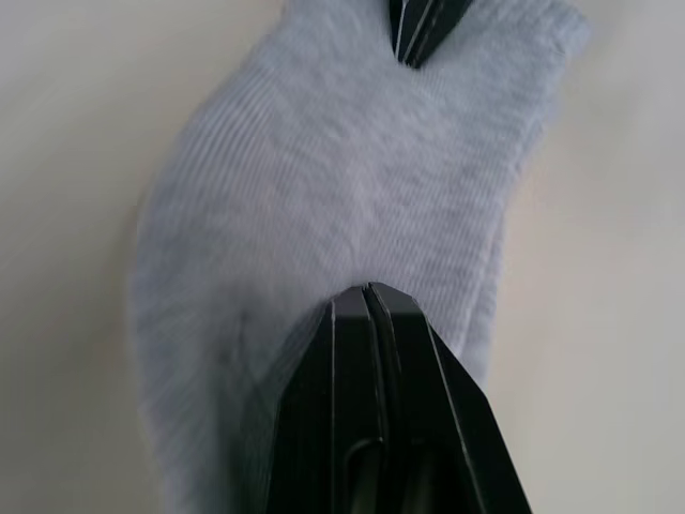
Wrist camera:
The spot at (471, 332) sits 0.097 metres from the camera.
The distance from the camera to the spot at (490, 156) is 0.113 metres.
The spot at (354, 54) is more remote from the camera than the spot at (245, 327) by 0.023 metres.
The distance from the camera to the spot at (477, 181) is 0.110 metres.
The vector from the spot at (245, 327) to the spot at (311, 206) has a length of 0.031 metres.
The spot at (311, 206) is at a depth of 0.092 metres.
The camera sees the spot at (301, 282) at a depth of 0.086 metres.
